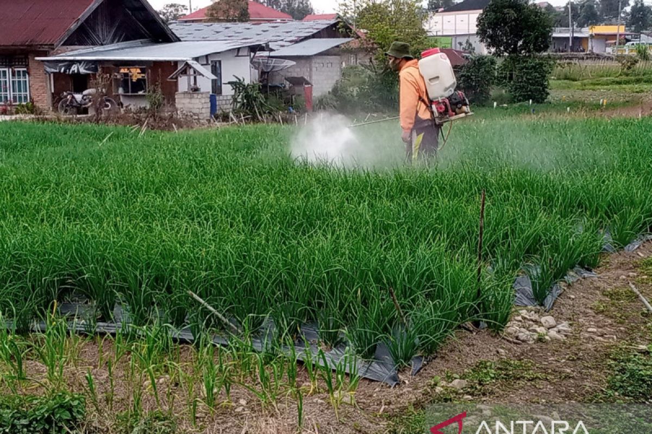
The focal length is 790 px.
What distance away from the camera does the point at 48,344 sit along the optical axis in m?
3.62

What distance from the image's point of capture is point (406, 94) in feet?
26.0

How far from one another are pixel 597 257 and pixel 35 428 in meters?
3.95

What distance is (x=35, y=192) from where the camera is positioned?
7.12 meters

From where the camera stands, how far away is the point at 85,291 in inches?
184

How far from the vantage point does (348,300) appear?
4117 mm

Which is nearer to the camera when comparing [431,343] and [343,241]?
[431,343]

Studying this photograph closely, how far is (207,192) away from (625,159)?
4.48 m

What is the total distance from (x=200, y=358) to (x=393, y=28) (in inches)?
992

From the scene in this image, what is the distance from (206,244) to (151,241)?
393 mm

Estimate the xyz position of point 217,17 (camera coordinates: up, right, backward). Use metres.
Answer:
(11.26, -6.14, -44.69)

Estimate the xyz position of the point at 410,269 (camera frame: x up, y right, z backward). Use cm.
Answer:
(-29, 46, -435)

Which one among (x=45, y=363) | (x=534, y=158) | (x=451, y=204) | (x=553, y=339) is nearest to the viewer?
(x=45, y=363)

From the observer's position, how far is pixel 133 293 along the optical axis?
4.39 meters

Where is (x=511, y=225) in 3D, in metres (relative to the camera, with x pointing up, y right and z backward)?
(-0.06, 1.30, -5.55)

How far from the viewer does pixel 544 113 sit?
19125 millimetres

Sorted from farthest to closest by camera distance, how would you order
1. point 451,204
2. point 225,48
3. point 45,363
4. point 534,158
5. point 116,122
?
point 225,48 → point 116,122 → point 534,158 → point 451,204 → point 45,363

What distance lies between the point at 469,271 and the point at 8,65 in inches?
829

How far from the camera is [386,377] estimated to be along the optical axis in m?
3.70

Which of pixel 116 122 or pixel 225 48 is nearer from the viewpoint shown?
pixel 116 122

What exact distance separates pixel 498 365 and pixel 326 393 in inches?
36.0

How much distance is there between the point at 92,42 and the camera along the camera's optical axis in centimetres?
2292

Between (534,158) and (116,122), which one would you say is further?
(116,122)
